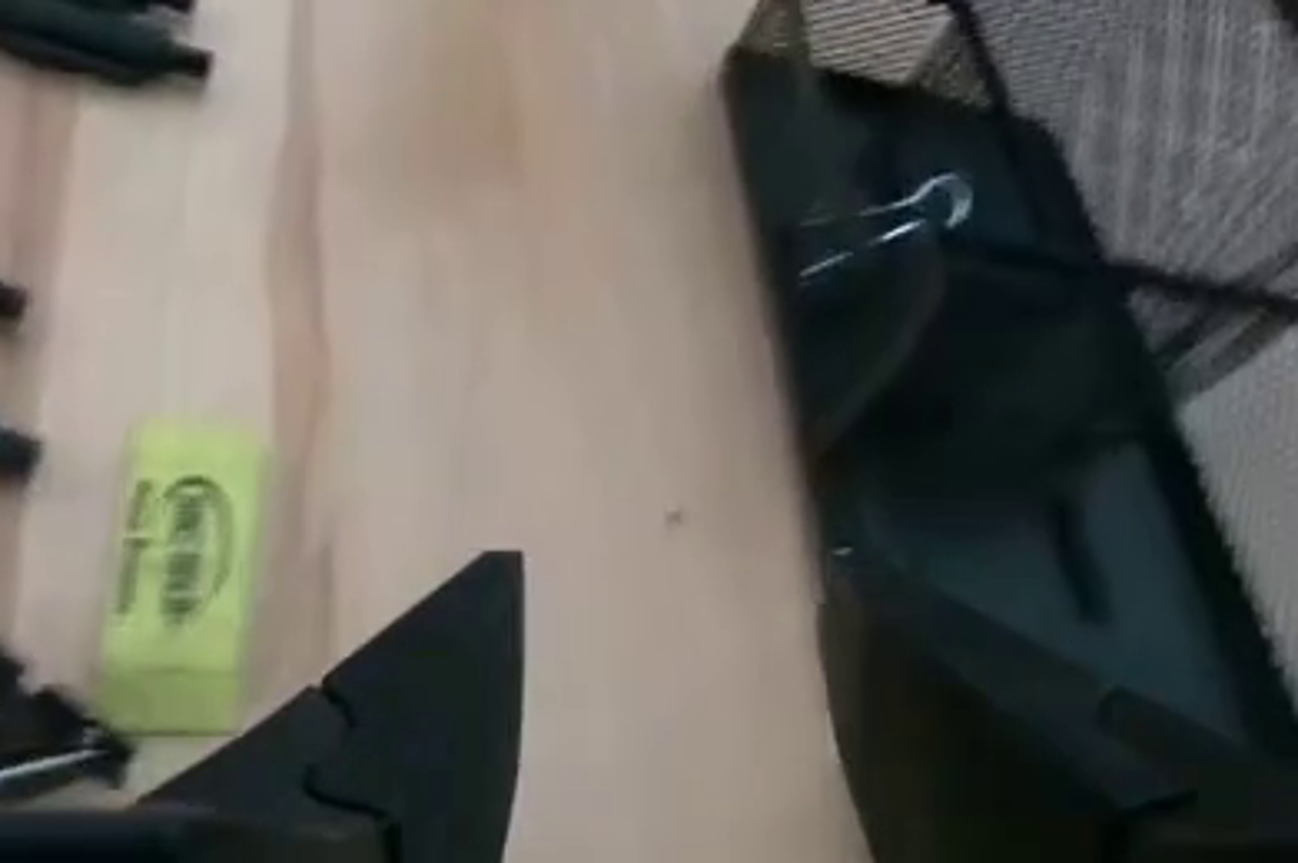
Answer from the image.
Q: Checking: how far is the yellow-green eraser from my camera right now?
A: roughly 17.5 centimetres
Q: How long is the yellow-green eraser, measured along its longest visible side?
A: roughly 5.0 centimetres
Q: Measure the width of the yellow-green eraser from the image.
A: roughly 2.1 centimetres
